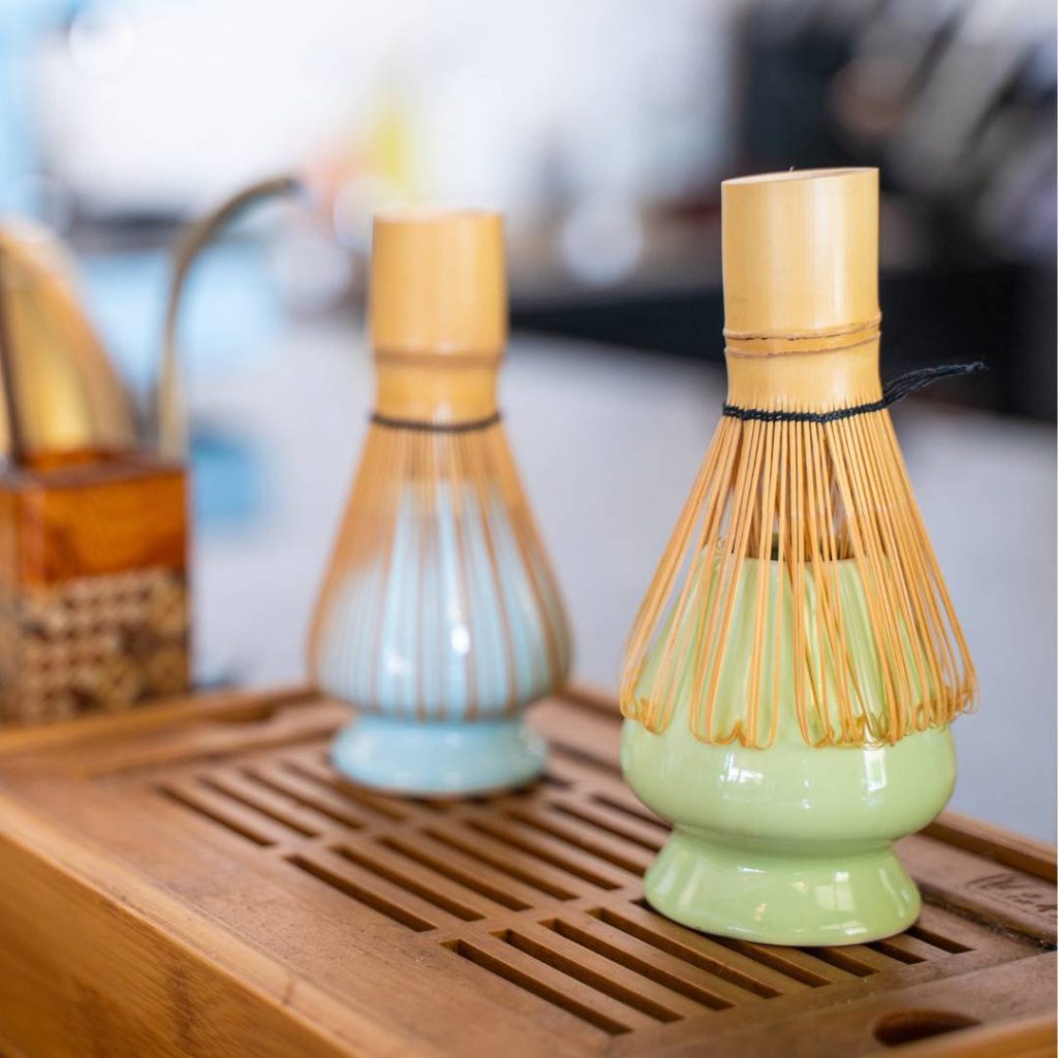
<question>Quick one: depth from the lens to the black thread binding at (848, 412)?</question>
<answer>49.5 cm</answer>
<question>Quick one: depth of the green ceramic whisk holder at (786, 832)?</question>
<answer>49.1 cm</answer>
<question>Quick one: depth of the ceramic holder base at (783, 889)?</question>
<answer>50.2 cm</answer>
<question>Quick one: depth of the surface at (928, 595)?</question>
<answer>50.4 cm</answer>
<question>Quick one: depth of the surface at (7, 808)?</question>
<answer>56.9 cm</answer>
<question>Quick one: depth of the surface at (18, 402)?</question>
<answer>74.0 cm</answer>
